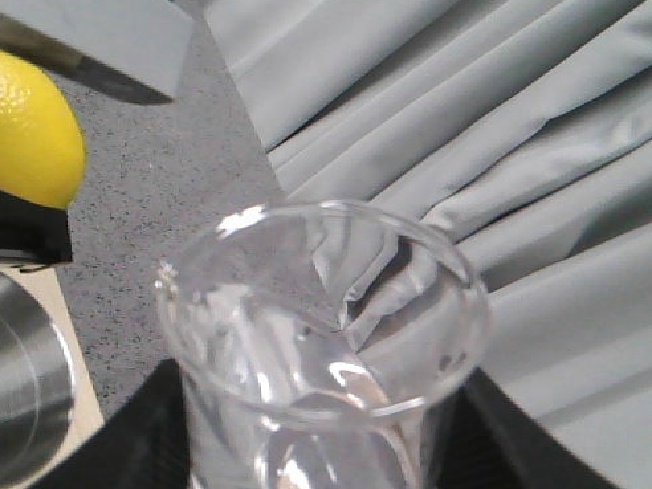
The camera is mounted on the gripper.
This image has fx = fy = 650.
How far back from the lens is the spot at x=16, y=217?
1. 19.7 cm
2. 10.0 cm
1
Which one is closer up, the spot at x=3, y=329 or the spot at x=316, y=257?
1. the spot at x=3, y=329
2. the spot at x=316, y=257
2
How far off is the spot at x=215, y=400 from whoever took this picture?
1. 4.4 cm
2. 9.1 cm
2
How far would I have to move to get from the spot at x=16, y=217 to the spot at x=537, y=263 in a straight line?
1. 88.2 cm
2. 172.5 cm
3. 45.1 cm
3
i need the depth for the spot at x=345, y=187
1. 38.4 cm
2. 63.5 cm
3. 105.1 cm
2
